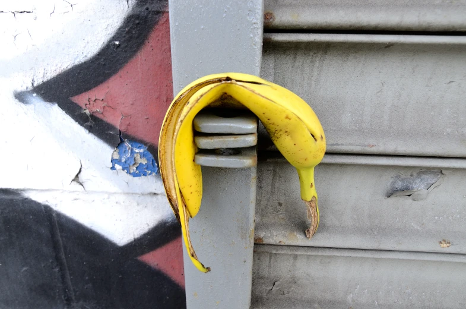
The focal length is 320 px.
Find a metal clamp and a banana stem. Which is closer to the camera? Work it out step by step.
Metal clamp: pixel (227, 142), depth ≈ 21.7 cm
Banana stem: pixel (309, 198), depth ≈ 28.1 cm
Comparison: 21.7 < 28.1
Closer: metal clamp
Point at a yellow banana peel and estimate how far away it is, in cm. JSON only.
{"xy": [272, 116], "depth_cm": 21.4}
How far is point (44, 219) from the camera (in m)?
0.38
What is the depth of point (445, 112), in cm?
28.0
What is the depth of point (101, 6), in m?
0.30
